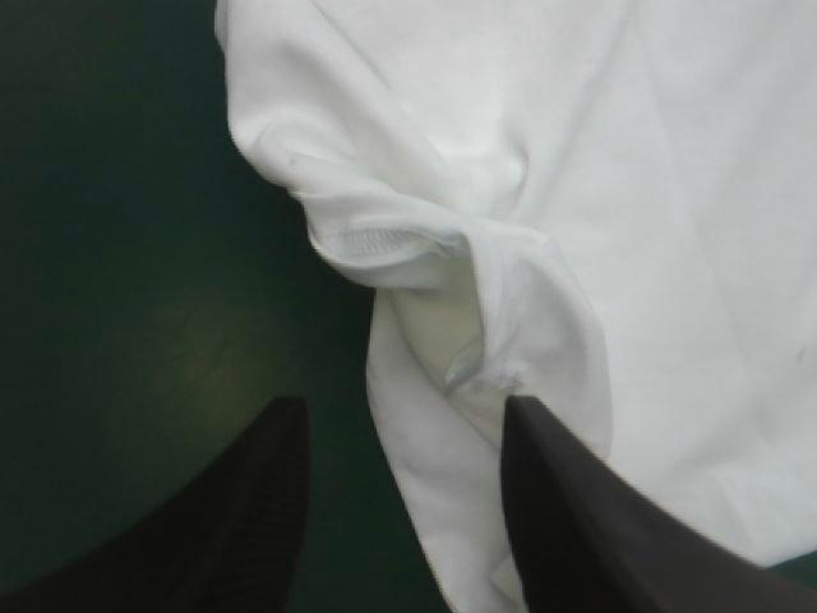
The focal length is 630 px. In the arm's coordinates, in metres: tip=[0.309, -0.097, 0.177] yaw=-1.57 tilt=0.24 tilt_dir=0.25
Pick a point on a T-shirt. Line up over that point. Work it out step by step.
T-shirt: at (613, 190)
Where the gripper would land: (422, 345)
Offset right in the image ≈ 0.060 m
Offset up in the image ≈ 0.046 m
Image right, in the arm's axes = (cos(yaw), sin(yaw)) = (cos(-1.57), sin(-1.57)) = (0.001, -1.000)
Image up, in the arm's axes = (-sin(yaw), cos(yaw)) = (1.000, 0.001)
Move = offset right × image right + offset up × image up = 0.060 × (0.001, -1.000) + 0.046 × (1.000, 0.001) = (0.046, -0.060) m
New position = tip + move = (0.309, -0.097) + (0.046, -0.060) = (0.355, -0.157) m
Length of the move = √(0.046² + (-0.060)²) = 0.076 m
Lined up to begin with (within 0.02 m)? 0.076 ≥ 0.02, so no
